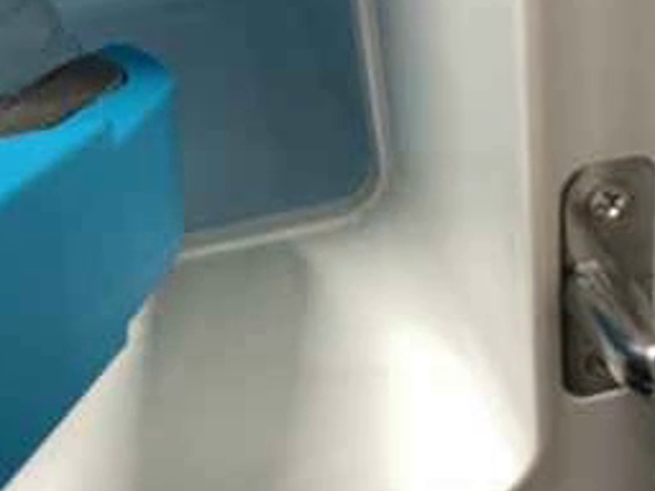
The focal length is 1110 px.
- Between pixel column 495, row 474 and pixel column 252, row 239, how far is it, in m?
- I get 0.078 metres.
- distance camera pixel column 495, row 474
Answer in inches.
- 6.2 inches or so.
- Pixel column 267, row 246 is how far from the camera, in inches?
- It's about 8.4 inches away.
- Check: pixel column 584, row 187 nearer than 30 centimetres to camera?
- yep
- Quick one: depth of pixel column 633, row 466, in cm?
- Its depth is about 15.8 centimetres.
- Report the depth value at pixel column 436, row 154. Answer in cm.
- I'd estimate 17.2 centimetres.
